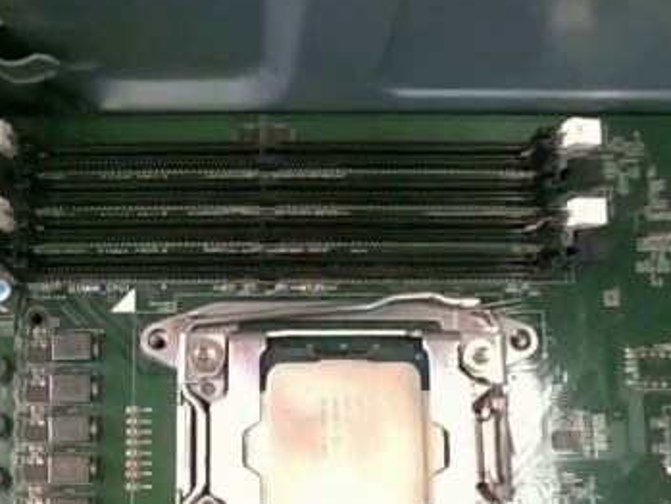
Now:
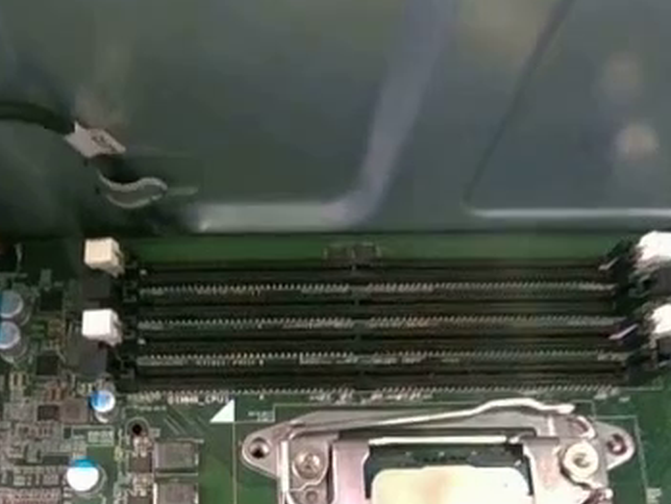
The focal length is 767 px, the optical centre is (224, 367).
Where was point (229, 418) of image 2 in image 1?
[130, 308]
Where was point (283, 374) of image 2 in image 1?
[187, 263]
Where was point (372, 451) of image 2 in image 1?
[270, 343]
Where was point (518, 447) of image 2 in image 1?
[418, 341]
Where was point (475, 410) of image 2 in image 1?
[378, 303]
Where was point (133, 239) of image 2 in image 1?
[35, 118]
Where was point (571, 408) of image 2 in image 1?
[477, 302]
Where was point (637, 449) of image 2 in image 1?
[541, 344]
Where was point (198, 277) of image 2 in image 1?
[101, 160]
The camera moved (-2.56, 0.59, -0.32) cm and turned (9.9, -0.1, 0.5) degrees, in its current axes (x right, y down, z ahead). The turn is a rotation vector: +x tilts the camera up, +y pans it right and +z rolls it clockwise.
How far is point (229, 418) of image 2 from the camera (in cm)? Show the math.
In image 1: (130, 308)
Lens distortion: small
With the camera's turn undone = (130, 308) rotated by (-9.9, 0.1, -0.5) degrees = (131, 442)
Shift in x = 131 - 229 = -98 px
Pixels from centre = 131 - 224 = -93 px
Depth = (focal length * move right - pixels from centre * move ahead) / shift = (767 * (-2.56) - (-93) * (-0.32)) / (-98) = (-1963.52 - 29.76) / (-98) = -1993.28 / (-98) = 20.3 cm
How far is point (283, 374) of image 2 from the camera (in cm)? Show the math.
In image 1: (187, 263)
Lens distortion: small
With the camera's turn undone = (187, 263) rotated by (-9.9, 0.1, -0.5) degrees = (188, 396)
Shift in x = 188 - 283 = -95 px
Pixels from centre = 188 - 224 = -36 px
Depth = (focal length * move right - pixels from centre * move ahead) / shift = (767 * (-2.56) - (-36) * (-0.32)) / (-95) = (-1963.52 - 11.52) / (-95) = -1975.04 / (-95) = 20.8 cm
